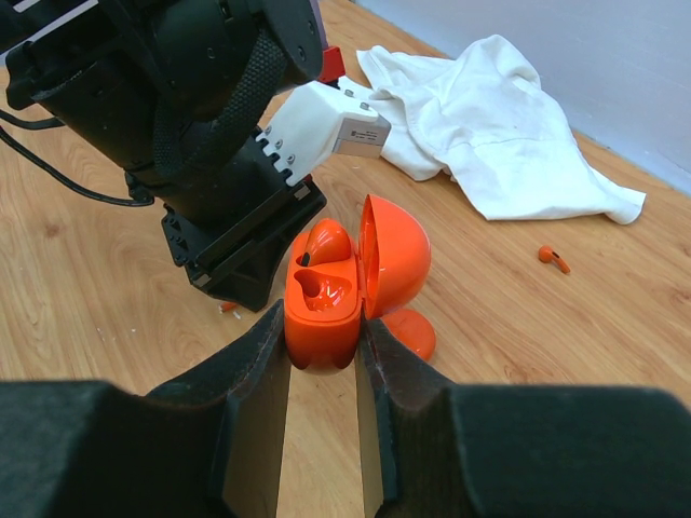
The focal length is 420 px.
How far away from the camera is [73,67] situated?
0.546ft

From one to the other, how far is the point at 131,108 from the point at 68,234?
25.4 cm

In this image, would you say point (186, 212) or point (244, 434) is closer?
point (244, 434)

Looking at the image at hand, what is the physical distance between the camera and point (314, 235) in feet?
0.411

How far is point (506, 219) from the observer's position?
42.3 cm

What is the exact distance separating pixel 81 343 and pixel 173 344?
0.068 m

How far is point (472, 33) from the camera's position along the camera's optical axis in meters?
0.647

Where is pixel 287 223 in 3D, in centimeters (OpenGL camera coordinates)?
(-3.5, 2.0, -26.6)

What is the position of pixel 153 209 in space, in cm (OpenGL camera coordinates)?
(-18.3, 4.5, -40.6)

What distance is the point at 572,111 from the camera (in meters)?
0.575

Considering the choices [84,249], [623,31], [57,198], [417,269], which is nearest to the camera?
[417,269]

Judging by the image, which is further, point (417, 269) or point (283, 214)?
point (283, 214)

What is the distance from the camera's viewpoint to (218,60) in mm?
160

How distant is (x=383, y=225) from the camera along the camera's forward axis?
0.362 ft

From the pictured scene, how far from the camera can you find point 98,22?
0.161 m

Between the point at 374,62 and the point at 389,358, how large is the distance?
54.8 centimetres

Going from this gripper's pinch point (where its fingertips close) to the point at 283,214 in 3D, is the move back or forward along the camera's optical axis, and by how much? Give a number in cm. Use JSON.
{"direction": "forward", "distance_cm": 11.6}

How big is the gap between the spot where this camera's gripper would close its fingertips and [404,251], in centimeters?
5.4

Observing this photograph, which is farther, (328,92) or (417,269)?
(328,92)

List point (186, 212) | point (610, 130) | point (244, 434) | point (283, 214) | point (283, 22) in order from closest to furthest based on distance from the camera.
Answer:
point (244, 434)
point (283, 22)
point (186, 212)
point (283, 214)
point (610, 130)

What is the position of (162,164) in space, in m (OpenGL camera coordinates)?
(-0.086, 0.044, -0.201)

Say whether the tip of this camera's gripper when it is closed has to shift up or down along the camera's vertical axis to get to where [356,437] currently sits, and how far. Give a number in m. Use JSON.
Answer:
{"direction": "down", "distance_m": 0.104}

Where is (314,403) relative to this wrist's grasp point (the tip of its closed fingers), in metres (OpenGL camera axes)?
(-0.013, -0.084, -0.148)

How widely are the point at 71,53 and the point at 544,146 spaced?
45.4cm

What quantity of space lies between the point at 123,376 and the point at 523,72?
564mm

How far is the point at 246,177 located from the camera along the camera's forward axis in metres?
0.247

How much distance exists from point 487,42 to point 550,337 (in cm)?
38.5
